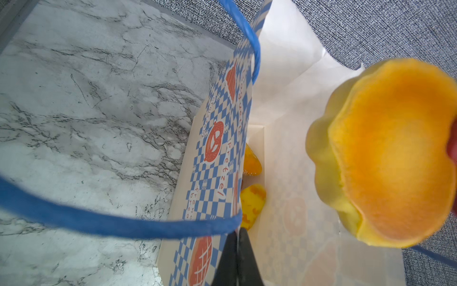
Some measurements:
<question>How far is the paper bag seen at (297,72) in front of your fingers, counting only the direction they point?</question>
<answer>0.157 meters</answer>
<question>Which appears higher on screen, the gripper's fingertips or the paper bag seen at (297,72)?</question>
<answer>The paper bag seen at (297,72)</answer>
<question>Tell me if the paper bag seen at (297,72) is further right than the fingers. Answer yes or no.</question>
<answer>Yes</answer>
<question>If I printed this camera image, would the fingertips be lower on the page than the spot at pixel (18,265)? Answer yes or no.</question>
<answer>No</answer>
